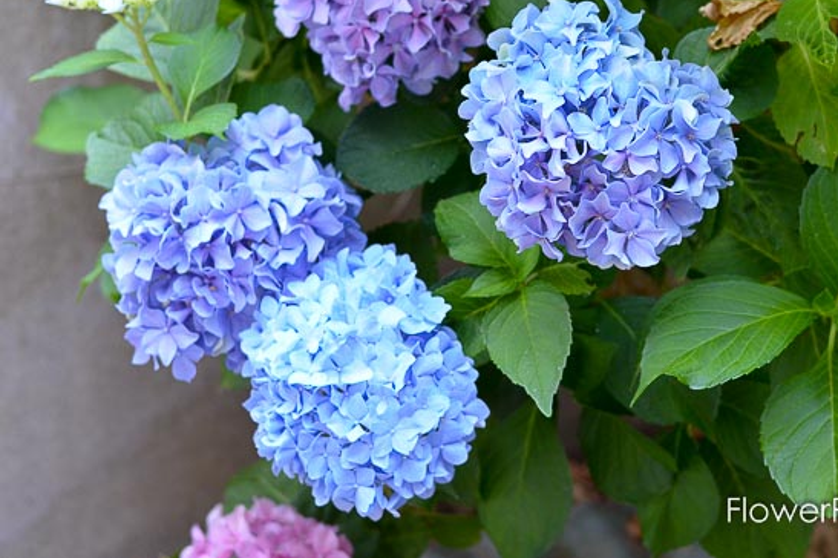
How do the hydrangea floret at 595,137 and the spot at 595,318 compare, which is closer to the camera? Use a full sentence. For the hydrangea floret at 595,137 versus the spot at 595,318, closer to the camera is the hydrangea floret at 595,137.
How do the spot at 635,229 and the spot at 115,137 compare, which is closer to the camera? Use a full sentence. For the spot at 635,229 versus the spot at 115,137, closer to the camera is the spot at 635,229.
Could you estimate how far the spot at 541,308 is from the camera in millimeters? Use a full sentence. The distance from the camera to the spot at 541,308 is 1084 mm.
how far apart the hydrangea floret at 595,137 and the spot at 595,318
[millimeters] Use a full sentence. Measured point to point, the hydrangea floret at 595,137 and the spot at 595,318 are 261 mm apart.
